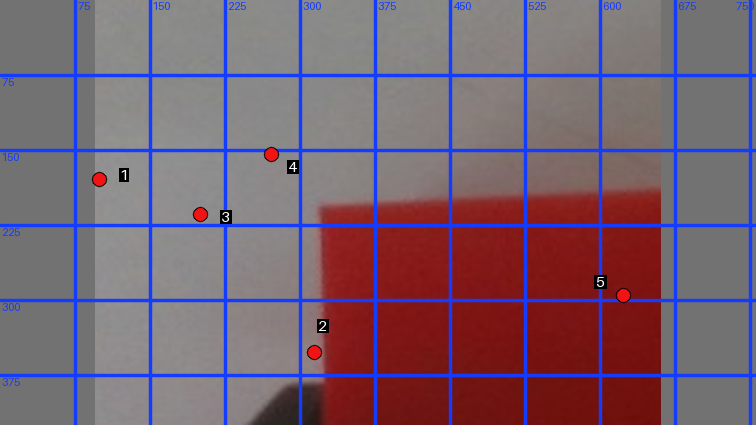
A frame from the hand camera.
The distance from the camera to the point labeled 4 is 16.6 cm.
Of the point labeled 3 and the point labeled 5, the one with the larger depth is the point labeled 3.
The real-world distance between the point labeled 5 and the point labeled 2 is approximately 6.1 cm.
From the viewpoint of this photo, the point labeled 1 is 16.9 cm away.
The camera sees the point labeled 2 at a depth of 16.3 cm.
